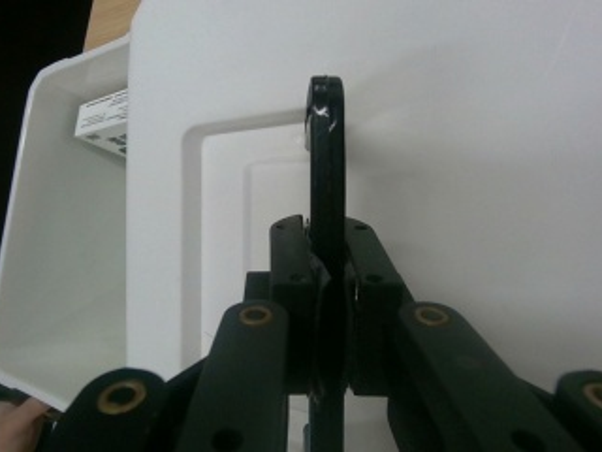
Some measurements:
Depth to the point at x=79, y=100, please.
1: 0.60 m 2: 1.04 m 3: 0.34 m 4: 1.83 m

3: 0.34 m

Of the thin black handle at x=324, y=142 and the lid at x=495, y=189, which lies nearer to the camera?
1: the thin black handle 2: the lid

1: the thin black handle

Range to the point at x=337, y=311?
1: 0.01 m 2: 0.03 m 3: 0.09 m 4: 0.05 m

3: 0.09 m

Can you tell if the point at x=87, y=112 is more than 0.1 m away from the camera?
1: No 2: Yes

2: Yes

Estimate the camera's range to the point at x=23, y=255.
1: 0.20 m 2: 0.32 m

2: 0.32 m

